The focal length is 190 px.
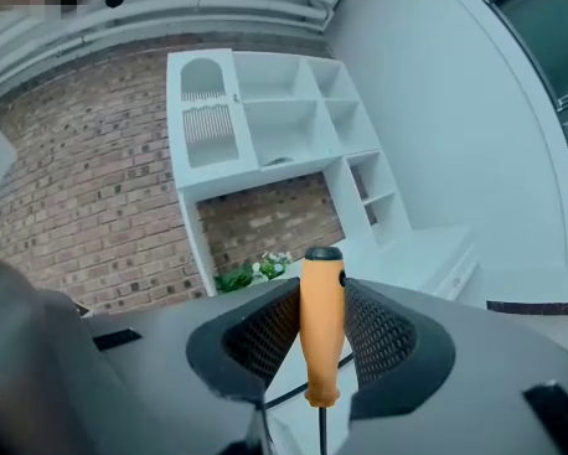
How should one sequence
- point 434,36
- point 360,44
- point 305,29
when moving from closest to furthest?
1. point 434,36
2. point 360,44
3. point 305,29

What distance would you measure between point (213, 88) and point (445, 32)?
1.25m

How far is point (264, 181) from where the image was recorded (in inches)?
35.23

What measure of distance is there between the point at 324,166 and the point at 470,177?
2.723 ft

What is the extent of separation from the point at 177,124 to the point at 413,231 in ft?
4.05

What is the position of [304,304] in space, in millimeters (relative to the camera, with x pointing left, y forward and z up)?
(-11, 108, -45)

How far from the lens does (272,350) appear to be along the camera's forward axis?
3.45 inches

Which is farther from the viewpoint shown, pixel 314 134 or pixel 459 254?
pixel 314 134

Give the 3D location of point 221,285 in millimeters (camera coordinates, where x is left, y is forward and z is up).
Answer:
(247, 747, -230)

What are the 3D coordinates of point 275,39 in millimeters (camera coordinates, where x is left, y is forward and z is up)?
(153, 1085, 1512)

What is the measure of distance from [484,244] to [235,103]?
1477mm

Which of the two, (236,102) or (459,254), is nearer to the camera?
(459,254)

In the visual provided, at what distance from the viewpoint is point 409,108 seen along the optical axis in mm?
826

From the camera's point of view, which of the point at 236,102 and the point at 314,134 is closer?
the point at 236,102

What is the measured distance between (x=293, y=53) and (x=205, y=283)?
1652mm

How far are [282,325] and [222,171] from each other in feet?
2.10

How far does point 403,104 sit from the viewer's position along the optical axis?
33.52 inches

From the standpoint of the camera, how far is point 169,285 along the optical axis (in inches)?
34.26

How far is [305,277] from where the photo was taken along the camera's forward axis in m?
0.11

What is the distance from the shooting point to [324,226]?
3.596ft

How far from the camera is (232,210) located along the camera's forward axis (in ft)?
3.16

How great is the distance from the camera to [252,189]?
99.4cm

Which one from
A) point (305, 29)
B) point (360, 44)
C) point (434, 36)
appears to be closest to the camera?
point (434, 36)
